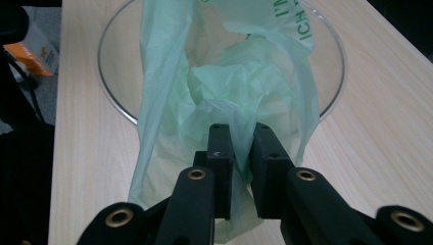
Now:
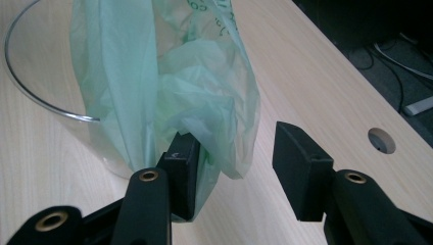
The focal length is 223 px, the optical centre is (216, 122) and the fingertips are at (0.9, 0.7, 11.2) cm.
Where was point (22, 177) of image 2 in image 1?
[73, 181]
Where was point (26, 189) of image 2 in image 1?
[74, 194]
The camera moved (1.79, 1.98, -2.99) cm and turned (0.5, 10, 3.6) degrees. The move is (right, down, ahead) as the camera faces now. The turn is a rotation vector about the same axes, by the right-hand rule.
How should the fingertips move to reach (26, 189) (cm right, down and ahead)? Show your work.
In image 1: (74, 194)
Lens distortion: small
Corrected for the turn = (74, 194) rotated by (-0.5, -10, -3.6) degrees = (17, 218)
Disparity in y = 218 - 189 = 29 px
Pixels from centre = 218 - 122 = 96 px
Depth = (focal length * move down - pixels from centre * move ahead) / disparity = (223 * 1.98 - 96 * (-2.99)) / 29 = (441.54 - (-287.04)) / 29 = 728.58 / 29 = 25.1 cm
Right of the camera ~ -21.7 cm
Down from the camera ~ 7.6 cm
Offset = (right, down, depth) - fingertips = (-21.7, 7.6, 25.1) - (0.9, 0.7, 11.2) = (-22.6, 6.9, 13.9) cm
Between the fingers? no
